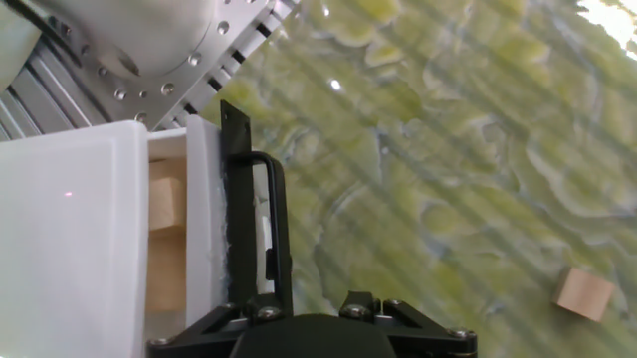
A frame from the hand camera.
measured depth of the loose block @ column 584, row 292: 0.33 metres
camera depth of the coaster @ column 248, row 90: coaster not visible
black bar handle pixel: column 280, row 224
